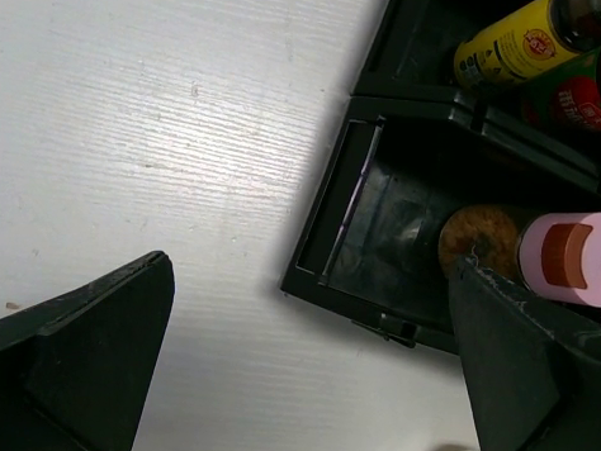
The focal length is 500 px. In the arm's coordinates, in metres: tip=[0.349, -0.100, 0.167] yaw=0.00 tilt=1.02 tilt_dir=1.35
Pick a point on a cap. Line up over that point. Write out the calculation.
Cap: at (580, 257)
Where the gripper would land: (230, 260)
Gap right in the image ~ 0.149 m
Gap up in the image ~ 0.001 m
Image right, in the arm's axes = (cos(yaw), sin(yaw)) = (cos(0.00), sin(0.00)) = (1.000, 0.000)
Image up, in the arm's axes = (-sin(yaw), cos(yaw)) = (0.000, 1.000)
Move = gap right * image right + gap up * image up = 0.149 * (1.000, 0.000) + 0.001 * (0.000, 1.000) = (0.149, 0.001) m
Target = tip + move = (0.349, -0.100) + (0.149, 0.001) = (0.498, -0.099) m
Length of the move = sqrt(0.149**2 + 0.001**2) = 0.149 m
Lined up before the move (within 0.02 m)? 0.149 >= 0.02, so no
